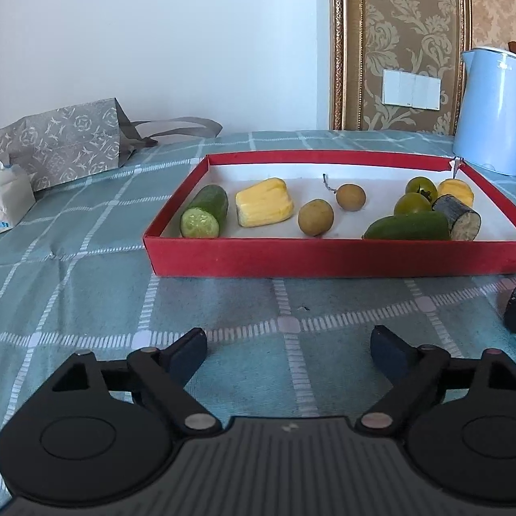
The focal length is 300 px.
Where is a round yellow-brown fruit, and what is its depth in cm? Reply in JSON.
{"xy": [315, 217], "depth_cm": 22.6}
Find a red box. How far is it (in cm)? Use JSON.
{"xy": [175, 257], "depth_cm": 18.9}
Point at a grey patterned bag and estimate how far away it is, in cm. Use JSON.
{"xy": [58, 146], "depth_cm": 35.0}
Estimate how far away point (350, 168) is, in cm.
33.7
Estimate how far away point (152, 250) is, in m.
0.187
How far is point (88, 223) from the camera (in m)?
0.276
